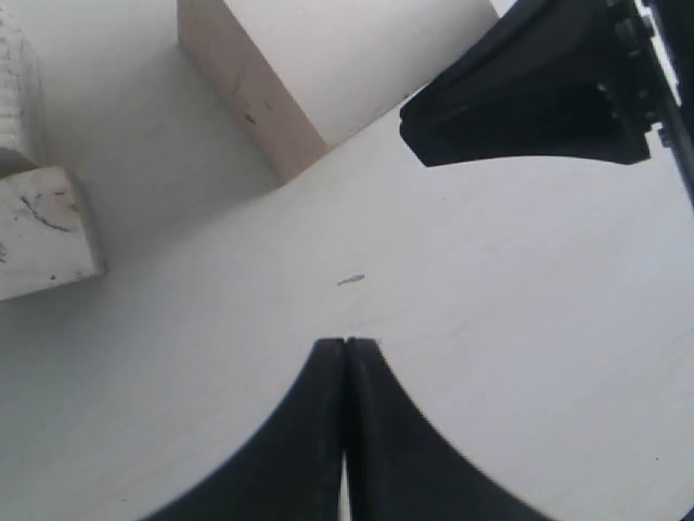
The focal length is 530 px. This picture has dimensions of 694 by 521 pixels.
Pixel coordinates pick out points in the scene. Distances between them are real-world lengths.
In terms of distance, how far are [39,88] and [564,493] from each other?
310 millimetres

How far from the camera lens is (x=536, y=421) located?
277mm

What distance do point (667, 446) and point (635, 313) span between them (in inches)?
3.02

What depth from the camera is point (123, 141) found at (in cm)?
22.5

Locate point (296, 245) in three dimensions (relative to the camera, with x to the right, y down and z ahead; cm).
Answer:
(-2.2, 0.4, 24.5)

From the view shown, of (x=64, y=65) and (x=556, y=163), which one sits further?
(x=556, y=163)

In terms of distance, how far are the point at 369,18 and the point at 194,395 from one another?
16.6cm

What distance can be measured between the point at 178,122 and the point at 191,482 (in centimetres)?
15.3

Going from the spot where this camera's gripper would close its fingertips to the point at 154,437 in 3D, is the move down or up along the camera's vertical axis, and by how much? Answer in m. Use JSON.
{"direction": "down", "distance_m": 0.051}

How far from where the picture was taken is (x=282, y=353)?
0.24 meters

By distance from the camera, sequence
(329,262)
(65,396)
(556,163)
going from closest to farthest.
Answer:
(65,396), (329,262), (556,163)

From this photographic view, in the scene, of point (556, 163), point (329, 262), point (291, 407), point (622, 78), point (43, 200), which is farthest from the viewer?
point (556, 163)

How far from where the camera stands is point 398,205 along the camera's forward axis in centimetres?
26.1

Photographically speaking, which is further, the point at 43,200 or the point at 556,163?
the point at 556,163

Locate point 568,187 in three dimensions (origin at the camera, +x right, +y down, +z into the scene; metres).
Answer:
(0.121, -0.026, 0.291)

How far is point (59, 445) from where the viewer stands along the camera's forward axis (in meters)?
0.21

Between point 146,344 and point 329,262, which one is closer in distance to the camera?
point 146,344

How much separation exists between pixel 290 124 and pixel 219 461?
150 mm

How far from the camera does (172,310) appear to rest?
0.23m

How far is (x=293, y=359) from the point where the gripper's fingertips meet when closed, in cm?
12.7

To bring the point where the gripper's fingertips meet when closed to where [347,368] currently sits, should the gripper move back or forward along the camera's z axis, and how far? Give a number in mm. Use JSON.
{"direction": "back", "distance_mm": 20}

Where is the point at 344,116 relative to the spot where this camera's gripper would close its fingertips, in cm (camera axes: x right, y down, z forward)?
(-0.2, -6.5, 2.9)

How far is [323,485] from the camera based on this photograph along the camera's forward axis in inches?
2.57

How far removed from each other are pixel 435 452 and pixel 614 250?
0.26 metres

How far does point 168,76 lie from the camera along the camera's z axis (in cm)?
23.2

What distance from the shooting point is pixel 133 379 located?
222 millimetres

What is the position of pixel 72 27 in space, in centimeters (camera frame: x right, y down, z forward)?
(-11.2, -8.6, 22.2)
